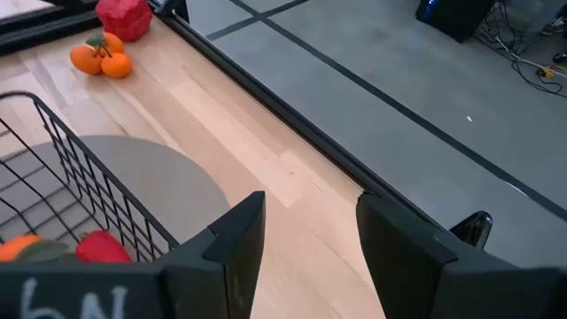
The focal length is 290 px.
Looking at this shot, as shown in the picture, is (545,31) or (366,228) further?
(545,31)

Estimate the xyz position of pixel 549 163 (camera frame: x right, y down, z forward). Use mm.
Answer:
(1428, 22, 1510)

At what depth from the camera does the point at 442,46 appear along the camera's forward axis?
2.048 metres

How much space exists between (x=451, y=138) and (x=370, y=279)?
146.3 centimetres

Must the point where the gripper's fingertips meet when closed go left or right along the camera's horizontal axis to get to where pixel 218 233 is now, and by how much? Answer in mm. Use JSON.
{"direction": "left", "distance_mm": 27}

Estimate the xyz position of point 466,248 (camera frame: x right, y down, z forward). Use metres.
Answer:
(0.042, 0.020, 0.064)

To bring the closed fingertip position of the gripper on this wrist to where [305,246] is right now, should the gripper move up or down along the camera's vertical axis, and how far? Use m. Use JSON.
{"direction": "down", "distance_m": 0.088}

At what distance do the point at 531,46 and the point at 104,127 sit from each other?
279.9cm

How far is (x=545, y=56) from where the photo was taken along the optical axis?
2.032 meters

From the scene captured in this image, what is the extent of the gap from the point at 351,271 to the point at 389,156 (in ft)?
3.837

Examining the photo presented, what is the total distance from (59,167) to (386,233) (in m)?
0.430

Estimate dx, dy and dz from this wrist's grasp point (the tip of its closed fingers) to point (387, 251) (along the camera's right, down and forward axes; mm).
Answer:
(19, 7, -29)

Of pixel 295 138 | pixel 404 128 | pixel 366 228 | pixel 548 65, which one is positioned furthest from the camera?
pixel 548 65

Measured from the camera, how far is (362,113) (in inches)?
61.17

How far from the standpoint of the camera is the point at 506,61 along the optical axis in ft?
6.690

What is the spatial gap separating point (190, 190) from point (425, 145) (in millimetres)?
1405

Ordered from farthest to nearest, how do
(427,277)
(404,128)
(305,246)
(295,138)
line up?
(404,128)
(295,138)
(305,246)
(427,277)

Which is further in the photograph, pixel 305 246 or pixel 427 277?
pixel 305 246

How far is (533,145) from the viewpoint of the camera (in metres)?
1.575

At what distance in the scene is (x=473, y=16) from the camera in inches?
75.89

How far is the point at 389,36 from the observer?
2038 mm

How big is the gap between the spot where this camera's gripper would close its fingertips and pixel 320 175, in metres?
0.305

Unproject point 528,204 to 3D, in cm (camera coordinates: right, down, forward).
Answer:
(116.9, 21.3, 134.3)

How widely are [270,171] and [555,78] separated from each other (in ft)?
8.200

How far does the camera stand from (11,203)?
0.334 meters

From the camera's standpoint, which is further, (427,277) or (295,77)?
(295,77)

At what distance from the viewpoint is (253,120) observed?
1.512 feet
